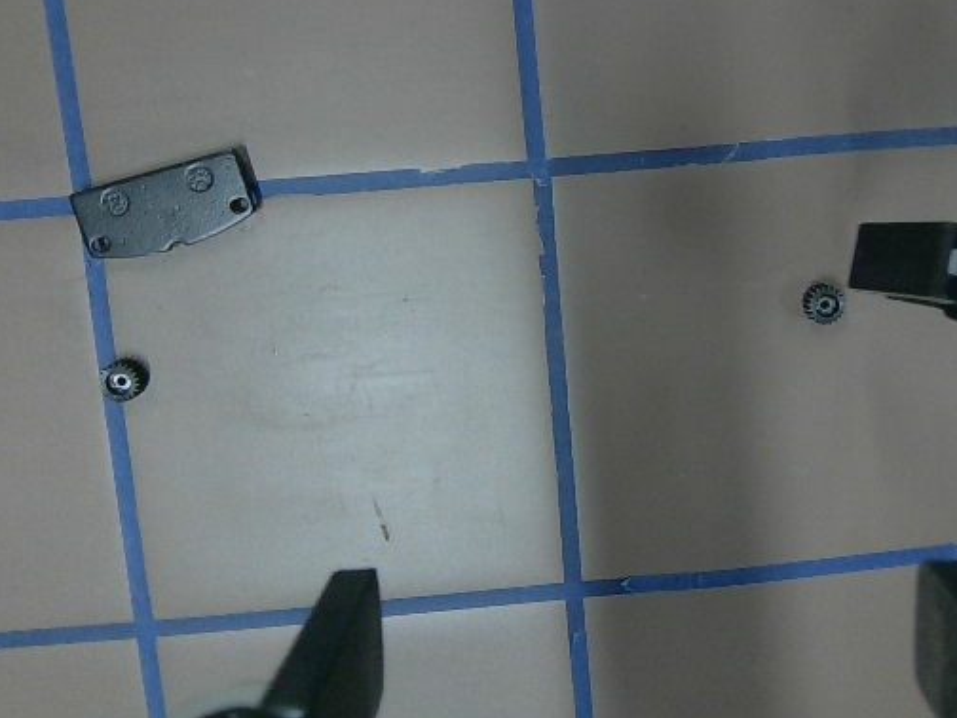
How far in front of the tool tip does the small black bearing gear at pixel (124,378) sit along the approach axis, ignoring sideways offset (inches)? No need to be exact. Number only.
12
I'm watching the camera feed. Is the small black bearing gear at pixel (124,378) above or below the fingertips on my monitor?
above
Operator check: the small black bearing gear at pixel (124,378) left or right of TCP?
left
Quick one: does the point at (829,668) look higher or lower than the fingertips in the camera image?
lower
